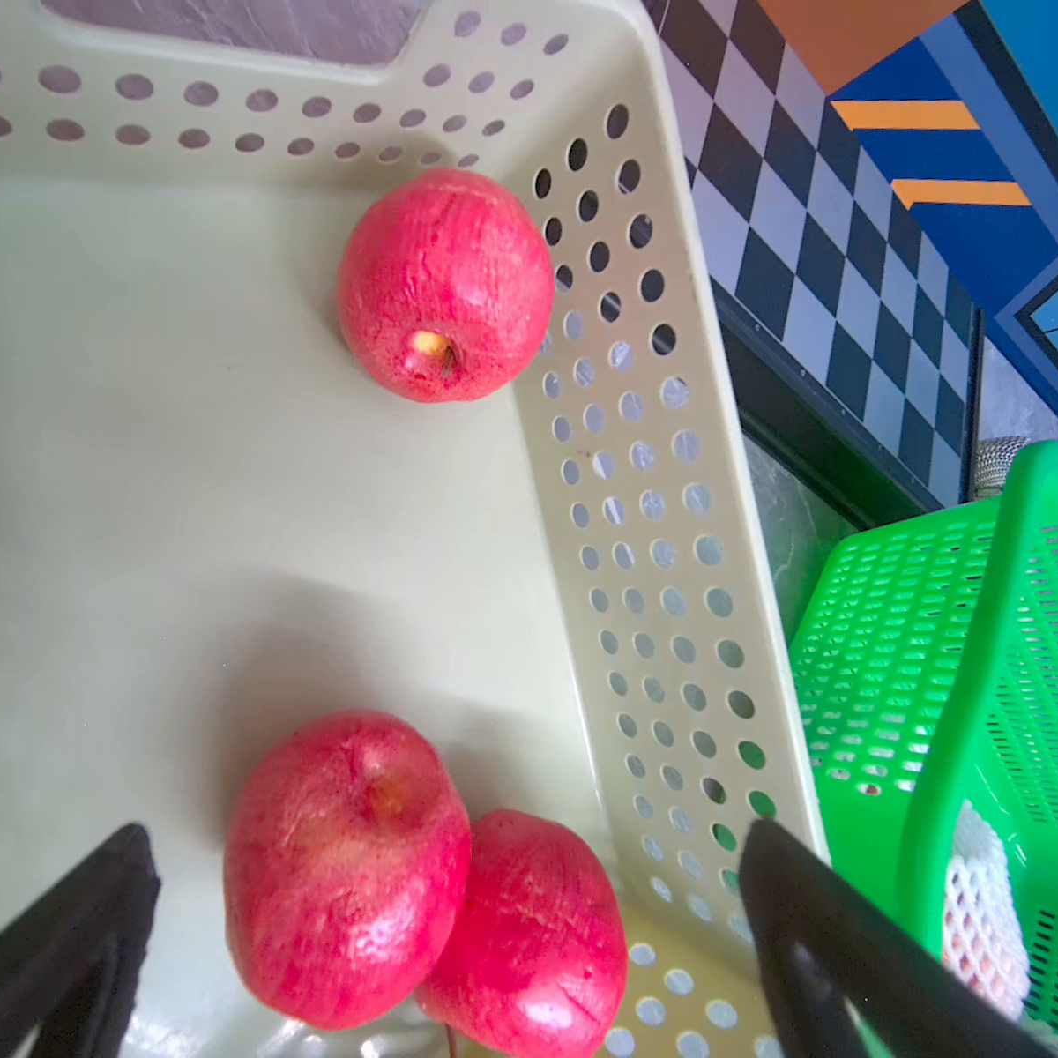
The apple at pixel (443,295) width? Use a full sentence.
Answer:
To fit around the apple at pixel (443,295), the fingers should spread 6 centimeters.
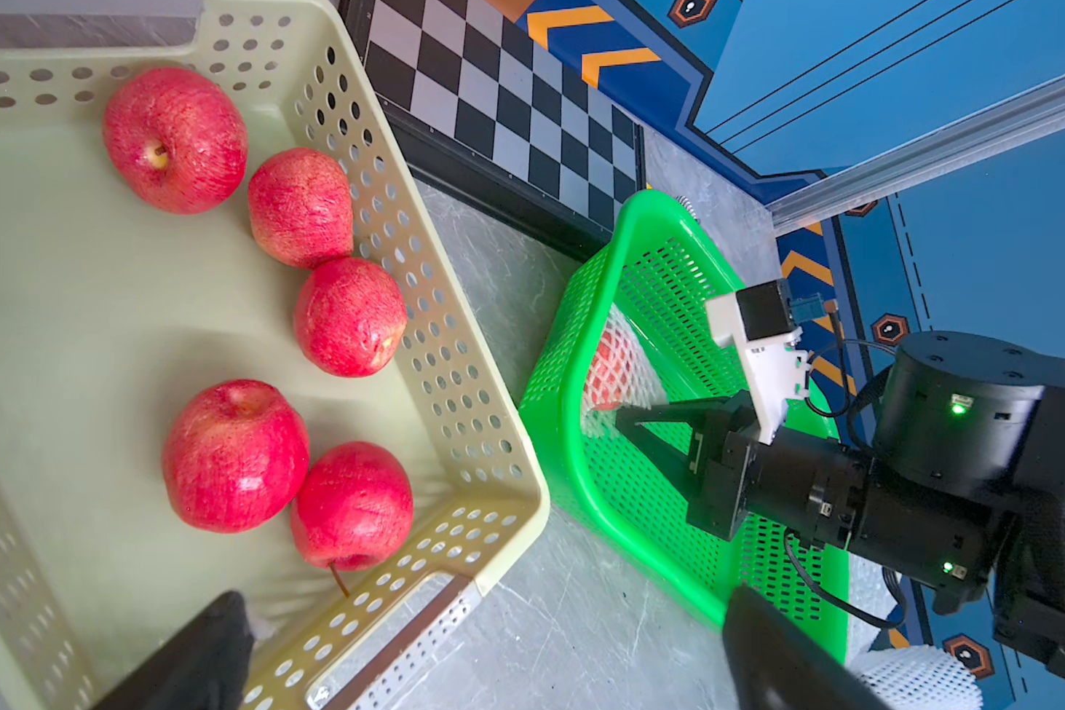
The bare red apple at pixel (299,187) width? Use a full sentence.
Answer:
To fit around the bare red apple at pixel (299,187), the fingers should spread 5 centimeters.
